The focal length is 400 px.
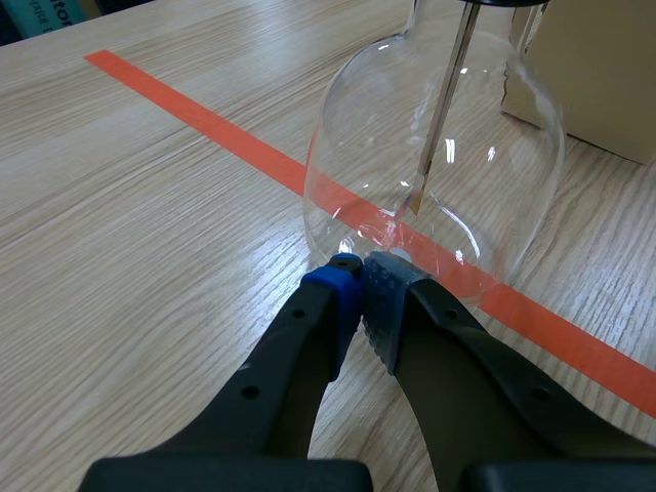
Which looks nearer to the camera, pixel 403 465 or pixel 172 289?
pixel 403 465

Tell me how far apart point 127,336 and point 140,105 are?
0.175m

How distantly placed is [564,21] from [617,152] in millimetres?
87

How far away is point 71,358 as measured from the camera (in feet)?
0.510

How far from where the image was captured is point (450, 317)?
92mm

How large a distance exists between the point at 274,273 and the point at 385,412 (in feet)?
0.253

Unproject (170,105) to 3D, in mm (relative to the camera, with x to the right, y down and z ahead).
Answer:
(-108, -100, 268)

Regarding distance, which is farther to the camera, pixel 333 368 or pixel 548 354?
pixel 548 354

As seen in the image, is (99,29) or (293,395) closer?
(293,395)

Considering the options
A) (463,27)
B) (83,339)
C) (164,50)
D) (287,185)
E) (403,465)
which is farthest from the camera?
(164,50)

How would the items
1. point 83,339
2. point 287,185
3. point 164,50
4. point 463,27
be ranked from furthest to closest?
point 164,50 > point 287,185 > point 83,339 > point 463,27

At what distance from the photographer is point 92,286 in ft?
0.579

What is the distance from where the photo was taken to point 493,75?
110 mm

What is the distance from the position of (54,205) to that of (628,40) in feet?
1.037

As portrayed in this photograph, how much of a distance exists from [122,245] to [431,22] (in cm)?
16.3

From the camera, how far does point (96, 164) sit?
0.228 metres

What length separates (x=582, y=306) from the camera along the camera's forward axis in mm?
180

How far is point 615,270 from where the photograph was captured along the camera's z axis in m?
0.194

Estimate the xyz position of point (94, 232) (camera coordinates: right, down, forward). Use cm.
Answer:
(-11.6, -1.1, 19.6)

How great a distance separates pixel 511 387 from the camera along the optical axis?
68 millimetres

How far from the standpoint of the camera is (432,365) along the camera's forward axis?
91mm

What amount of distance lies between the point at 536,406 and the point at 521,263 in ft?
0.477

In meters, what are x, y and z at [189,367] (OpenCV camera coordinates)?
(-0.055, 0.044, 0.155)
